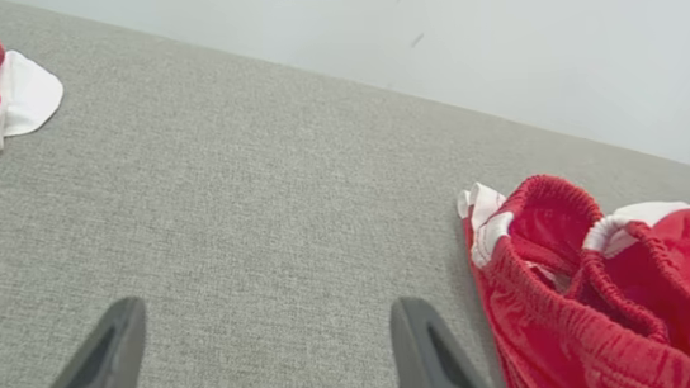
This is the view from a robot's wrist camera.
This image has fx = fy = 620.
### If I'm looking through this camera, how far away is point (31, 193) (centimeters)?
About 22.9 centimeters from the camera.

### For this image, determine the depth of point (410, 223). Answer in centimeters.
29.2 centimeters or so.

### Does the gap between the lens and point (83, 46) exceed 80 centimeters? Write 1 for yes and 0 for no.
0

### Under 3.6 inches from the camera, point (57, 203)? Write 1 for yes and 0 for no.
0

